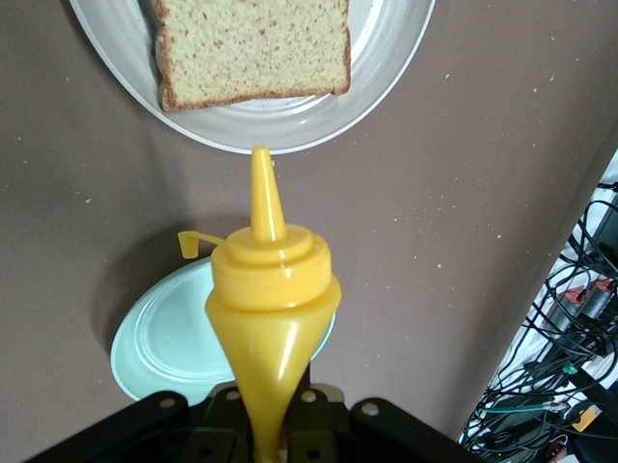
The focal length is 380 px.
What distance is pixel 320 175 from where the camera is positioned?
0.301m

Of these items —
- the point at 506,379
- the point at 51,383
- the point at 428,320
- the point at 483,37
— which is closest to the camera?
the point at 483,37

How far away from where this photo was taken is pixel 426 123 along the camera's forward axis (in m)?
0.313

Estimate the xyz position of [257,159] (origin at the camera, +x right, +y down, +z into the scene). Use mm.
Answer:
(-16, -22, 110)

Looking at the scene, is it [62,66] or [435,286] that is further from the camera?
[435,286]

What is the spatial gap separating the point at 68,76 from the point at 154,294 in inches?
6.22

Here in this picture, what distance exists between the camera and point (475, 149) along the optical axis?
354 millimetres

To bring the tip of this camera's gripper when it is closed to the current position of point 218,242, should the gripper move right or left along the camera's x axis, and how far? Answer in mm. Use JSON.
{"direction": "left", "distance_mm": 56}

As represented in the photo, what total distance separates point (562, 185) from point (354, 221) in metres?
0.286

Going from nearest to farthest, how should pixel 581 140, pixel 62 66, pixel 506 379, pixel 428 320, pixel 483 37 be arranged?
pixel 62 66, pixel 483 37, pixel 581 140, pixel 428 320, pixel 506 379

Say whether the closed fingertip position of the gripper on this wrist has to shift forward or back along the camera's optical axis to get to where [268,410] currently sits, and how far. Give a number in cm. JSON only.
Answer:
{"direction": "back", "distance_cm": 5.4}

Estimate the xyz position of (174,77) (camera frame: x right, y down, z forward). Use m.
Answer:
(-0.071, -0.080, 0.192)

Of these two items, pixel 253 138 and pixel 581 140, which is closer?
pixel 253 138

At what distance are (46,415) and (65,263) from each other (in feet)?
0.562

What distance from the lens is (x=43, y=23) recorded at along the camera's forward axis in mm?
184

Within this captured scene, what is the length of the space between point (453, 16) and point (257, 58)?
0.518ft

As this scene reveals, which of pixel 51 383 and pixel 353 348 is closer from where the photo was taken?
pixel 51 383

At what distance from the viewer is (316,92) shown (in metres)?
0.233

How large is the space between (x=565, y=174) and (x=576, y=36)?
0.166 meters

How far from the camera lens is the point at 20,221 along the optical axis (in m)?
0.231

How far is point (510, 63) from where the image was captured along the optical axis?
1.022 feet

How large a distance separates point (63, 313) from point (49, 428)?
145mm

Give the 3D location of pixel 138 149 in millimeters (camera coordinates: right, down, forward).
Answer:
(-109, -53, 235)

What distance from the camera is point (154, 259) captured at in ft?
0.927

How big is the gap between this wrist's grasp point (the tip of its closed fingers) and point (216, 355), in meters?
0.225

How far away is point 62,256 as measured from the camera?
25.3 centimetres

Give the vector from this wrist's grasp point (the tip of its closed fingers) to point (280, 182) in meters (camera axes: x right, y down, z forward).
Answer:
(-0.013, -0.099, 0.126)
